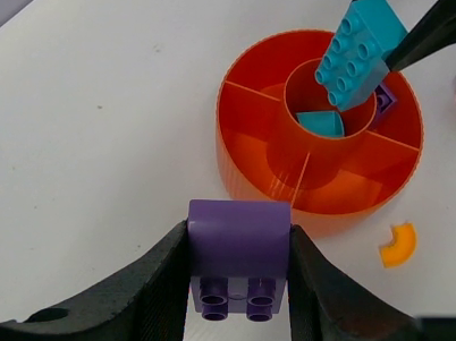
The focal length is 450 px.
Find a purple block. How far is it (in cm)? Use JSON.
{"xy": [237, 237], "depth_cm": 13.3}
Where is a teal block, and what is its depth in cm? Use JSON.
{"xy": [353, 69], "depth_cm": 23.9}
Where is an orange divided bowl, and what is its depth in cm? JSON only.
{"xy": [335, 180], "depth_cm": 37.2}
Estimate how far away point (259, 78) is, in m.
0.367
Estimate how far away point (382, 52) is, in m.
0.215
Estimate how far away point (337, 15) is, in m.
0.464
